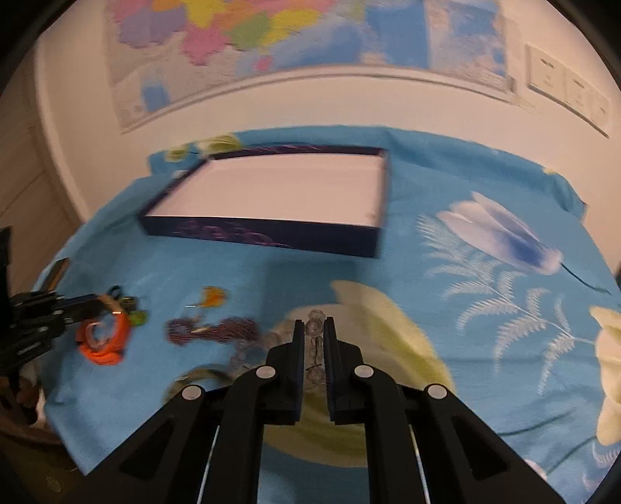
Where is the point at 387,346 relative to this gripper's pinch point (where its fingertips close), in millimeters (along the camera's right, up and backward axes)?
(45, -11, -6)

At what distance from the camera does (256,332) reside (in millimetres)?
152

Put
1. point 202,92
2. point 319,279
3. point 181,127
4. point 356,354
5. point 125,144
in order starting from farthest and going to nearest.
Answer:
point 125,144
point 181,127
point 202,92
point 319,279
point 356,354

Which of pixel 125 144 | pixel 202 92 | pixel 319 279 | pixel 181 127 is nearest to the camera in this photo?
pixel 319 279

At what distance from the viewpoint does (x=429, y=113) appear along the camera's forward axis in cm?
28.8

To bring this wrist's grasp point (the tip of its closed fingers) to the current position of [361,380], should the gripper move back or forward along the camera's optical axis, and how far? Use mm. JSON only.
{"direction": "back", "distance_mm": 57}

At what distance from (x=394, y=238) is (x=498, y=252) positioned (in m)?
0.108

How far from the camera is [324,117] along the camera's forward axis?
34.9cm

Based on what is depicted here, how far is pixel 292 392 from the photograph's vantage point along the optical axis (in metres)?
0.070

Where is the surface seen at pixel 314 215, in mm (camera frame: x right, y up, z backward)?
(2, 53, -236)

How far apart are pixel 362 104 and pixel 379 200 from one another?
20.8 centimetres

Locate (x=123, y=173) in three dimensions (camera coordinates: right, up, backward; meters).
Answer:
(-0.642, 0.325, -0.573)

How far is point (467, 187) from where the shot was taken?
0.256m

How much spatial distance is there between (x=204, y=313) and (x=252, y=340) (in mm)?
48

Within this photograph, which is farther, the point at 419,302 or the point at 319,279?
the point at 319,279

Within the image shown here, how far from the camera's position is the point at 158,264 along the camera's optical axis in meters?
0.215

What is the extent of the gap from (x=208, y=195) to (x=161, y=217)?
0.092 metres

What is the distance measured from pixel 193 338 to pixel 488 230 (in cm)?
28.8

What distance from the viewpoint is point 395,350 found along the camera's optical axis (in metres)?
0.132

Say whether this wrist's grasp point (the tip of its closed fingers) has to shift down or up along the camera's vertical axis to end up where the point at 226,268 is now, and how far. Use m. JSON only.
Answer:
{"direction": "up", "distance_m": 0.036}

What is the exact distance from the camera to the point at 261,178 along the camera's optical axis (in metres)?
0.315

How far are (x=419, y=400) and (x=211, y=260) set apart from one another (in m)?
0.200

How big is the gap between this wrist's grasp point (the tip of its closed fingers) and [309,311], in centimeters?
3.2

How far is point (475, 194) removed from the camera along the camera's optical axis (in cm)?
24.5

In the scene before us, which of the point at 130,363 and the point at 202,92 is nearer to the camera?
the point at 130,363

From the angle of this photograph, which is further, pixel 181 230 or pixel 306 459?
pixel 181 230

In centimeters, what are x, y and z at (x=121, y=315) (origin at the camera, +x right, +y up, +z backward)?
(-16.2, -4.0, -15.1)
